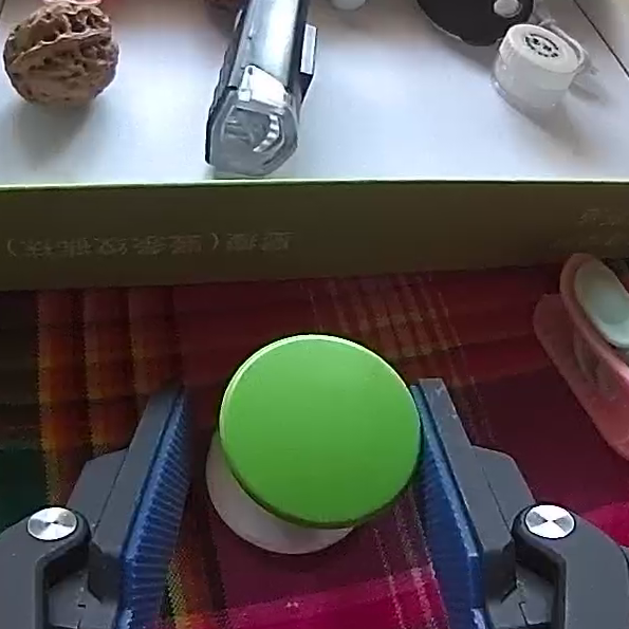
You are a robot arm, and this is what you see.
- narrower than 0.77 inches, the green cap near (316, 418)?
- No.
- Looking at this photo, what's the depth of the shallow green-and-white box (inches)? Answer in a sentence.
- Seen from the camera, the shallow green-and-white box lies at a depth of 5.1 inches.
